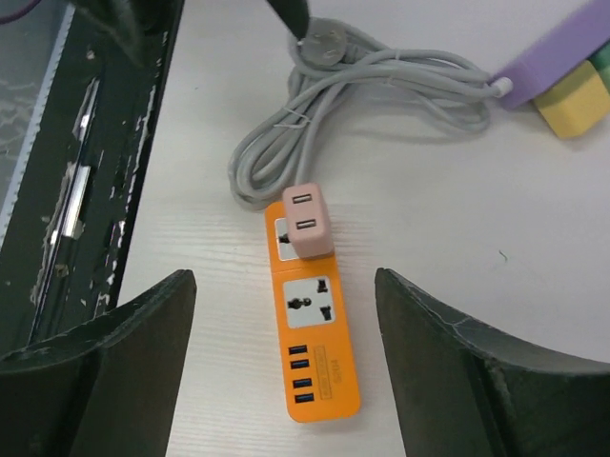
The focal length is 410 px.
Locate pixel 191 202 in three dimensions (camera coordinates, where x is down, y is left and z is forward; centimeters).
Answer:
(-2.3, 10.1, 36.1)

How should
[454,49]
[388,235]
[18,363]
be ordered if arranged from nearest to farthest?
[18,363] → [388,235] → [454,49]

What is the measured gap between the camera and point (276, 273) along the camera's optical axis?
0.30m

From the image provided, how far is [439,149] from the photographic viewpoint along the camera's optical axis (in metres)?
0.36

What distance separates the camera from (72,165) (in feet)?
1.25

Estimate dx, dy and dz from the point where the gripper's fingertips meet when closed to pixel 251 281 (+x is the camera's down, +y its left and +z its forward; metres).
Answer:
(0.026, 0.036, 0.183)

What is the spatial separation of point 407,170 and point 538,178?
0.10 meters

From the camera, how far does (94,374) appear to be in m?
0.07

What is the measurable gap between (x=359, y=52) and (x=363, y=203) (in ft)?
0.40

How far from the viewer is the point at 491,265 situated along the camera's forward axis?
1.051 ft

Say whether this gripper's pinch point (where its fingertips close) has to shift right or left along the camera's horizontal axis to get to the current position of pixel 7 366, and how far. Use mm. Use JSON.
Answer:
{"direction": "left", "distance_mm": 39}

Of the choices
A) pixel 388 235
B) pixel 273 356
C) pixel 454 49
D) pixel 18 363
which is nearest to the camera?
pixel 18 363

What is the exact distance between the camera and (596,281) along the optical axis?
0.31 m

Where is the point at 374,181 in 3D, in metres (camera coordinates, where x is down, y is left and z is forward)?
(-0.040, -0.058, 0.352)

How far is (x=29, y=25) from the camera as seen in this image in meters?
0.45

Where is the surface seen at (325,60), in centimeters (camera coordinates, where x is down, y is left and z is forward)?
(-13.1, -1.6, 32.3)

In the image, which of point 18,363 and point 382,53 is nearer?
point 18,363

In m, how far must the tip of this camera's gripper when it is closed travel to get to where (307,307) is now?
0.15

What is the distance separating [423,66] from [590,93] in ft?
0.42

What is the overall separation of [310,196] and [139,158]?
0.20m

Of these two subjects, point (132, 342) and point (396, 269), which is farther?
point (396, 269)

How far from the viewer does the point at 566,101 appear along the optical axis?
1.057ft

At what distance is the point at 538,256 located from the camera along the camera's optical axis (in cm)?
32.0

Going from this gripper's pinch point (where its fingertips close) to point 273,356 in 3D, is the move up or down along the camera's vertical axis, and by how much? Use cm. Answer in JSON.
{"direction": "down", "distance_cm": 8.0}

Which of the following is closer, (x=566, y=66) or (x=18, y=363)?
(x=18, y=363)

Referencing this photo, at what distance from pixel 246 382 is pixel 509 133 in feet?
0.97

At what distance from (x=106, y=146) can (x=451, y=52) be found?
1.107 feet
